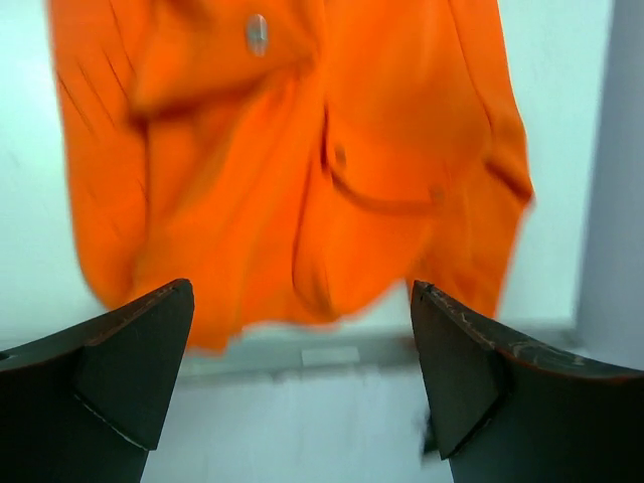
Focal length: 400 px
What's the straight-line gap from fingertip to the jacket? [mm]
200
